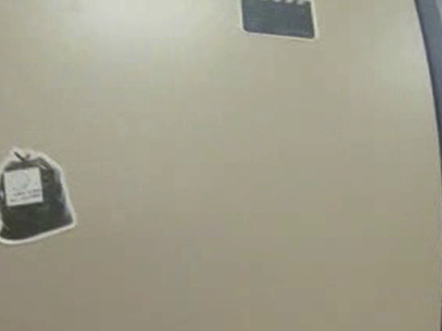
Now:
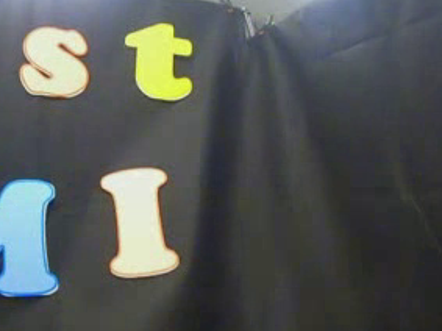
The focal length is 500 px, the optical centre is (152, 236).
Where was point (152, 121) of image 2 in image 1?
hidden
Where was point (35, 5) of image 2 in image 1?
hidden
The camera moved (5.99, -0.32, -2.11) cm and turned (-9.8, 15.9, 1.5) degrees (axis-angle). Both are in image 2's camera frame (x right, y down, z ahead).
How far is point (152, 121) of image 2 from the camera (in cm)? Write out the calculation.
Match in image 1: hidden, so can't triangulate
Depth: about 118.3 cm
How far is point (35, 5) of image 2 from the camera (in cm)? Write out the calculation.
Match in image 1: hidden, so can't triangulate
Depth: about 113.4 cm
